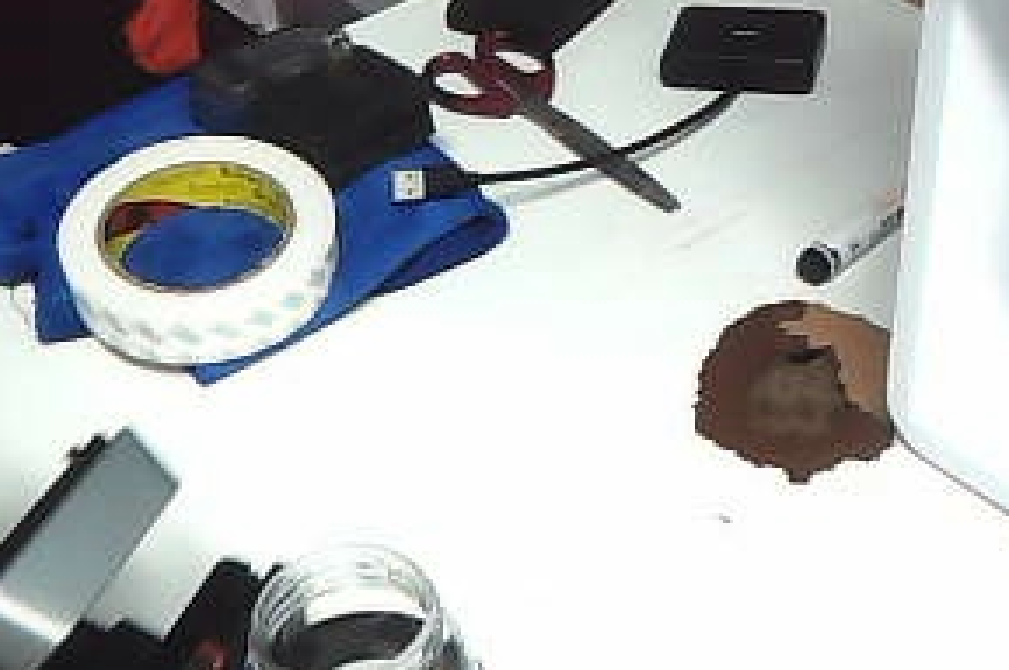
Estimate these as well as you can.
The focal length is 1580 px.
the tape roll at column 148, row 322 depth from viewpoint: 64.8 cm
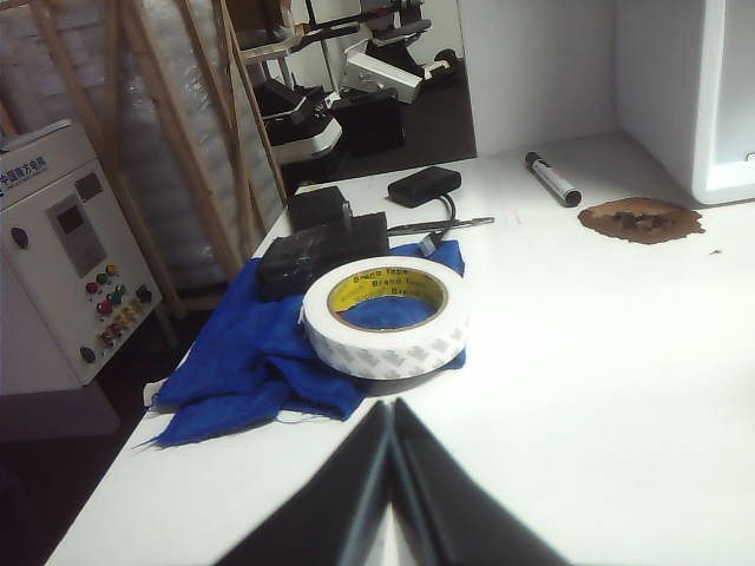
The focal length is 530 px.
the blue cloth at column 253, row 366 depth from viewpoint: 38.1 cm
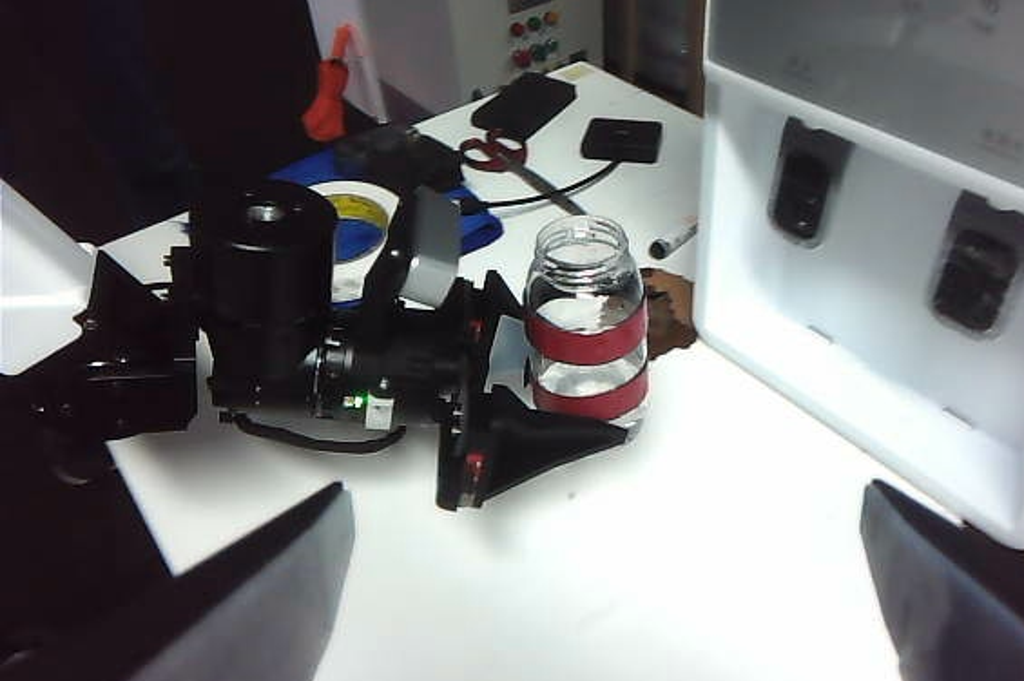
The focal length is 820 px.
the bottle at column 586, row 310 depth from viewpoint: 39.7 cm
